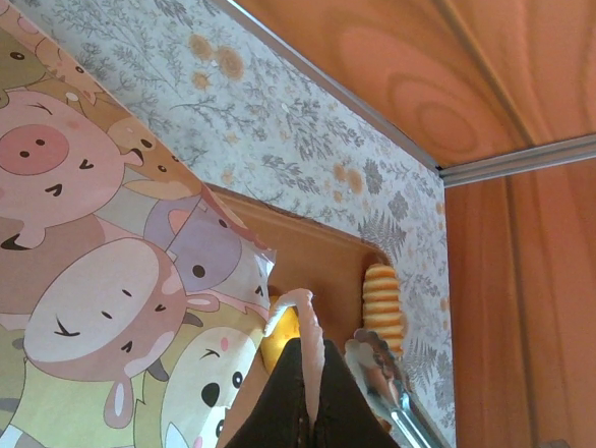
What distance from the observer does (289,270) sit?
47.0 centimetres

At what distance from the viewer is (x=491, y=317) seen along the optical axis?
803 millimetres

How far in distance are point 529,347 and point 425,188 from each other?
1.184 ft

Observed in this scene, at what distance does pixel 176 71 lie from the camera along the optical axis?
39.7 centimetres

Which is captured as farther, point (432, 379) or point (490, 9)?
point (432, 379)

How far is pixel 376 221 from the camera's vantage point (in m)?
0.64

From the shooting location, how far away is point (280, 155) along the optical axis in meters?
0.49

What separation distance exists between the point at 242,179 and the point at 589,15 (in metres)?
0.49

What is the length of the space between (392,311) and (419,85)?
37.2 centimetres

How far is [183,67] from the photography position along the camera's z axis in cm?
40.4

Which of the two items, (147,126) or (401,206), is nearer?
(147,126)

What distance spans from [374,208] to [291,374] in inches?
23.29

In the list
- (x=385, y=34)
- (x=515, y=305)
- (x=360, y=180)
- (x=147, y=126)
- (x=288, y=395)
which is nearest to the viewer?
(x=288, y=395)

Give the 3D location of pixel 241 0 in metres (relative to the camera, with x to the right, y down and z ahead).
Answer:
(-0.071, -0.279, 0.490)

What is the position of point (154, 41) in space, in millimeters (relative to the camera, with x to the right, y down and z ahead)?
(-139, -177, 381)

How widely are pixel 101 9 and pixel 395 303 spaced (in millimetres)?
484

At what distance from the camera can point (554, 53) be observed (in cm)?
56.1

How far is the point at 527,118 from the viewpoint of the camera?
72.1 centimetres

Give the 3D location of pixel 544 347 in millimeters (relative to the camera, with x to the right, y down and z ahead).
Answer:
(460, 231, 731)

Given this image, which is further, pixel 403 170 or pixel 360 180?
pixel 403 170

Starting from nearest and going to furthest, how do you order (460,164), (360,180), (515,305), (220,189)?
1. (220,189)
2. (360,180)
3. (515,305)
4. (460,164)

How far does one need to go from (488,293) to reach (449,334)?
4.92 inches

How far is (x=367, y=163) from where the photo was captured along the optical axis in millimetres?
652
